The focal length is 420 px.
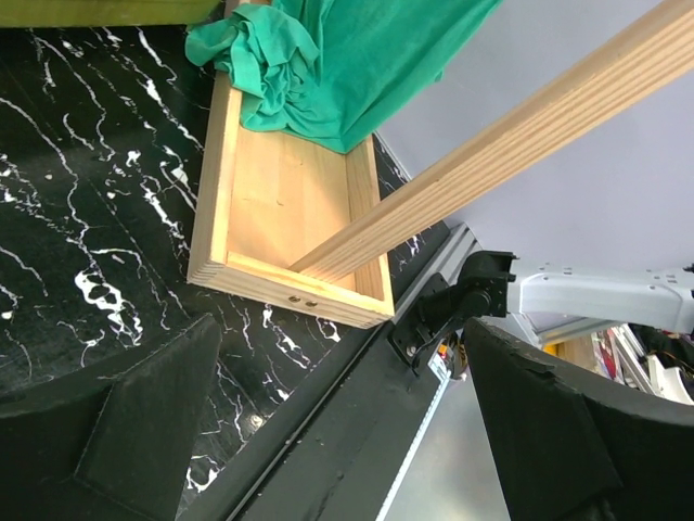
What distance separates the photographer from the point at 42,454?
0.201 ft

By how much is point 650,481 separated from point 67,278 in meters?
0.387

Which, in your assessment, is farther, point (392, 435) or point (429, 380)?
point (429, 380)

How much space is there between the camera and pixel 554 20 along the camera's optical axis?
67.7cm

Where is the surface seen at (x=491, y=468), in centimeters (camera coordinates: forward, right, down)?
(60.2, 20.6, 29.3)

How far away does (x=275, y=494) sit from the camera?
379 millimetres

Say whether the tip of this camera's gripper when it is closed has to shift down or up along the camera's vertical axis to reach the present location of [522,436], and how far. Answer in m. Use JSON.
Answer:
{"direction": "down", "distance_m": 0.022}

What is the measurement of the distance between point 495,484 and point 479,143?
1.670 ft

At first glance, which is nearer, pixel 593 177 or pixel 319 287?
pixel 319 287

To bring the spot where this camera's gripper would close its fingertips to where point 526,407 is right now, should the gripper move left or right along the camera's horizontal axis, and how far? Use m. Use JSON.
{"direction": "right", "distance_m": 0.044}

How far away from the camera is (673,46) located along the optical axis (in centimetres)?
22.7

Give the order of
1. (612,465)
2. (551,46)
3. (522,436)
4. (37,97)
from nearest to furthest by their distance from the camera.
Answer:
(612,465) → (522,436) → (37,97) → (551,46)

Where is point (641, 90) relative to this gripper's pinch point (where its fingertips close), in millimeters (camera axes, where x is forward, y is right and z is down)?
(105, 180, -125)

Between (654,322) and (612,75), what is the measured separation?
344mm

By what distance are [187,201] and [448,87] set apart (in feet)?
1.859

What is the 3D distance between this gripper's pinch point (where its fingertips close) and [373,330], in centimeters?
41.8

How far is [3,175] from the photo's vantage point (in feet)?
1.103

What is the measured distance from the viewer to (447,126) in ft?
2.708

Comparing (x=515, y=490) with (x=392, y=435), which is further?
(x=392, y=435)

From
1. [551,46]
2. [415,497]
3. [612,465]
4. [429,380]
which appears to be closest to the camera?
[612,465]

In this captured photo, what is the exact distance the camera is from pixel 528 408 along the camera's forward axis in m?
0.097

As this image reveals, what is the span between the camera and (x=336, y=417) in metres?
0.459

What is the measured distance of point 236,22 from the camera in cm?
52.8

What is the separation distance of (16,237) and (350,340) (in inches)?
13.73

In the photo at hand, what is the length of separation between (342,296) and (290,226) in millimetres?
120

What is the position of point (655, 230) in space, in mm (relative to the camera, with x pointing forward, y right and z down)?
(724, 532, -59)

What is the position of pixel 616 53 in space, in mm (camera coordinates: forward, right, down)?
(235, 151, -118)
